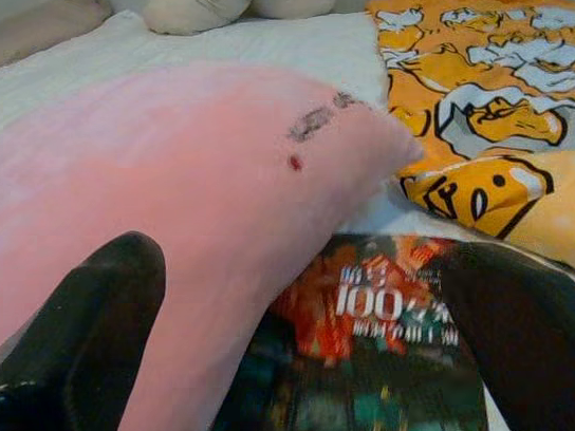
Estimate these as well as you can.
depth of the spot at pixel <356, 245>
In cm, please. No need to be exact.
32

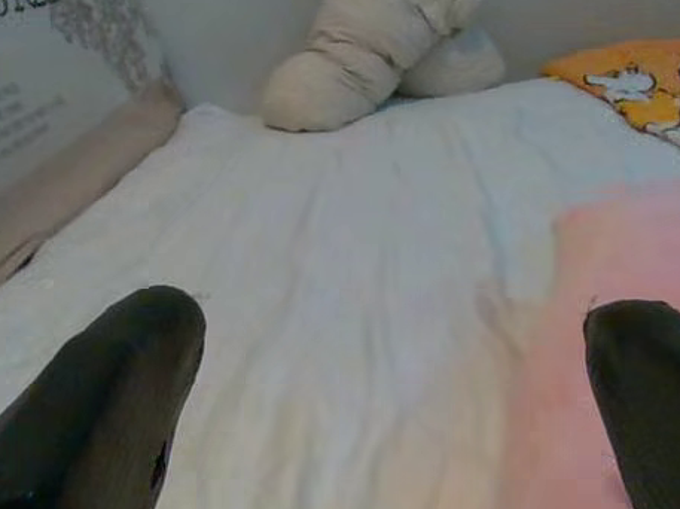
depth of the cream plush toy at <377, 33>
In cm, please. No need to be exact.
101

